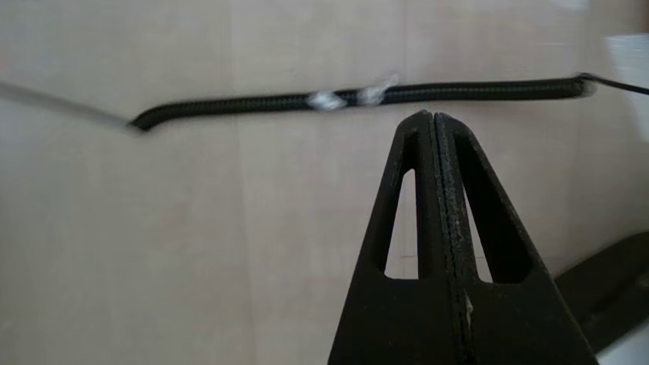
> what depth is point 540,174 at
58.1 centimetres.
> What's the depth of point 346,99 in this frame?
58.7 centimetres.
> the depth at point 299,203?
66.3 centimetres.
> If you stretched a string from point 540,174 straight to point 556,67, how long would it be?
13.0 centimetres.
> depth of point 556,67
53.8 centimetres.
> Let me know whether point 297,200 is farther from the camera than 30 centimetres. Write 1 for yes and 0 for no.
1
> What's the depth to point 155,267?
73.8 centimetres.
> Could you check if point 157,339 is closer to the camera than 48 centimetres? Write 1 for yes and 0 for no.
0
